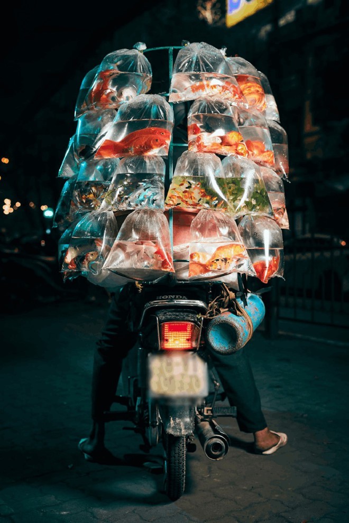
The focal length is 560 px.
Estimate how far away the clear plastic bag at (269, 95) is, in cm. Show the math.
Edge pixels: (264, 74), (271, 120)
True span: about 32.7 cm
Apparent span = sqrt((271 - 264)^2 + (120 - 74)^2) = 47 px
Distance = focal length * true span / apparent span = 560 * 32.7 / 47 = 389.6 cm
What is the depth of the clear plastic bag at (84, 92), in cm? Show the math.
Edge pixels: (91, 69), (77, 120)
True span: about 34.5 cm
Apparent span = sqrt((91 - 77)^2 + (120 - 69)^2) = 53 px
Distance = focal length * true span / apparent span = 560 * 34.5 / 53 = 364.5 cm
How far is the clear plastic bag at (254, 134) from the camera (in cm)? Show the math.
Edge pixels: (247, 108), (265, 166)
True span: about 37.7 cm
Apparent span = sqrt((265 - 247)^2 + (166 - 108)^2) = 61 px
Distance = focal length * true span / apparent span = 560 * 37.7 / 61 = 346.1 cm
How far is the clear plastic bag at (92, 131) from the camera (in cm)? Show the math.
Edge pixels: (112, 109), (81, 159)
True span: about 37.3 cm
Apparent span = sqrt((112 - 81)^2 + (159 - 109)^2) = 59 px
Distance = focal length * true span / apparent span = 560 * 37.3 / 59 = 354.0 cm
